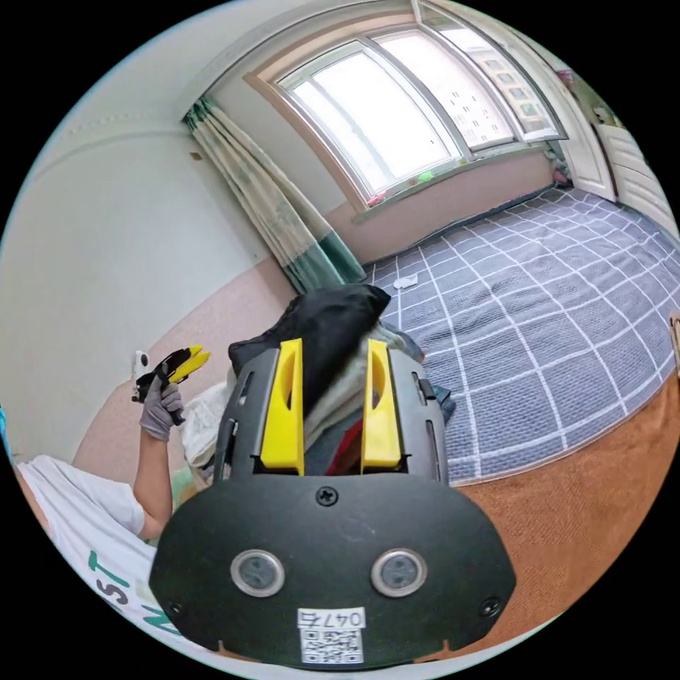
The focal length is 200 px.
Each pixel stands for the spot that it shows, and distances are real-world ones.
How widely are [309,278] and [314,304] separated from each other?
116.5cm

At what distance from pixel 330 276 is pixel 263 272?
485 mm

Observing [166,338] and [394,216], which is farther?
[394,216]

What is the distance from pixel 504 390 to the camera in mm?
362

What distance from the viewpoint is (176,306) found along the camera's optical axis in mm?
764

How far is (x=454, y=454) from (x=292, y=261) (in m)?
1.465

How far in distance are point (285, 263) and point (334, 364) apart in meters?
1.366

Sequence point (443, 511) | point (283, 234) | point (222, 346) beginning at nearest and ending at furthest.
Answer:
point (443, 511)
point (222, 346)
point (283, 234)

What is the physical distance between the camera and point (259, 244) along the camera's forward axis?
1340mm

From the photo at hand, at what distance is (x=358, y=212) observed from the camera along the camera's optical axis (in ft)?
4.190

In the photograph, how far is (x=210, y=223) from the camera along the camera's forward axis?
99.9 centimetres

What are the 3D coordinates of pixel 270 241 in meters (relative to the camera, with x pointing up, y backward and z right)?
(0.769, -1.308, -0.531)

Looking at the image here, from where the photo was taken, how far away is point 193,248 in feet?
2.900

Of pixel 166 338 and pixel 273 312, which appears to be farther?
pixel 273 312

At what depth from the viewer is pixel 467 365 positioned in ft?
1.551

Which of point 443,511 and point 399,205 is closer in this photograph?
point 443,511

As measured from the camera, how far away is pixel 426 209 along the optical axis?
1154 millimetres

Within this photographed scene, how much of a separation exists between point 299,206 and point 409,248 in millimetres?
850

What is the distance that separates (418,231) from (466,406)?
1343 millimetres

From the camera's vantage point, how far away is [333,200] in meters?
1.257

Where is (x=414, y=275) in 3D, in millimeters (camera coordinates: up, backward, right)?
(378, -1001, 387)

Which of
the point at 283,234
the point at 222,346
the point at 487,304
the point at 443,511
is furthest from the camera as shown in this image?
the point at 283,234

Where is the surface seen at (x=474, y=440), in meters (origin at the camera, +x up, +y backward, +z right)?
(-0.197, -0.332, 0.275)
